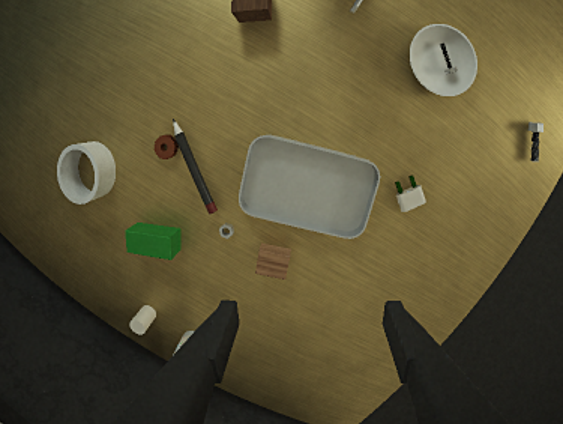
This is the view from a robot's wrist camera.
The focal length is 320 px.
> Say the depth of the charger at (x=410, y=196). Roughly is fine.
Around 42 cm.
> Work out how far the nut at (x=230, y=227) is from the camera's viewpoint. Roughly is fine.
Around 45 cm.
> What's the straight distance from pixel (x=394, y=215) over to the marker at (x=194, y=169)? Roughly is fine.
Around 29 cm.
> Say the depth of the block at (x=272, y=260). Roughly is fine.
Around 44 cm.
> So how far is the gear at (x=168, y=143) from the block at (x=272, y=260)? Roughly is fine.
Around 22 cm.
